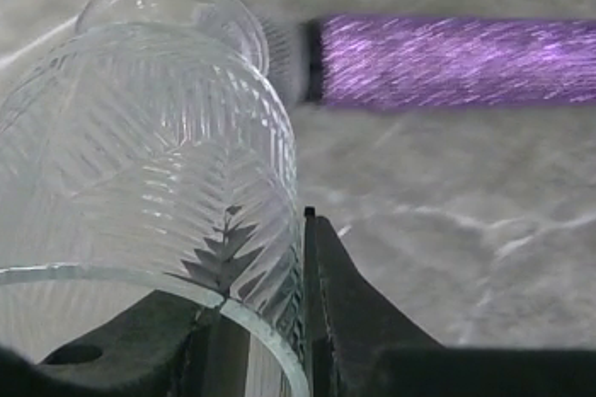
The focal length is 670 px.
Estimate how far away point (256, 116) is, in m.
0.15
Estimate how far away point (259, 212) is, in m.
0.13
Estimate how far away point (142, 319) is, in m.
0.09
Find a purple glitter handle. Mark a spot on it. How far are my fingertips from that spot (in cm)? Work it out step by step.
Where the fingertips would meet: at (277, 225), depth ≈ 14.9 cm
Purple glitter handle: at (385, 62), depth ≈ 27.1 cm
Forward = object depth - fingertip depth = 27.1 - 14.9 = 12.2 cm
Right of the fingertips ≈ 3.9 cm
Down from the fingertips ≈ -5.1 cm
Total distance = √(forward² + right² + down²) = √(12.2² + 3.9² + (-5.1)²) = 13.8 cm
